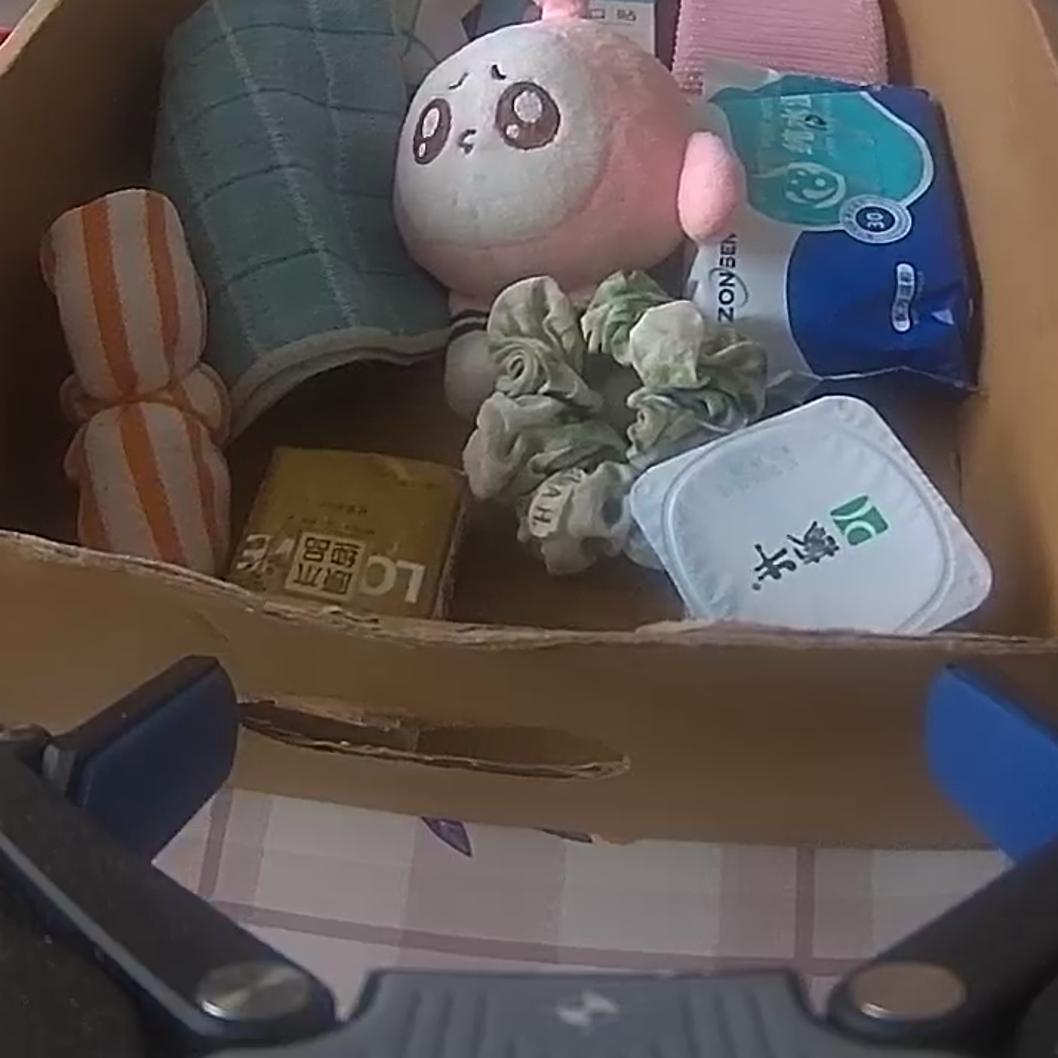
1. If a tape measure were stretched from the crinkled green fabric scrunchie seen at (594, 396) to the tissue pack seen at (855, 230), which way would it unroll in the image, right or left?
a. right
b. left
a
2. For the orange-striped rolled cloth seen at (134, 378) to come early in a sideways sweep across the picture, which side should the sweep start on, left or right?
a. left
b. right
a
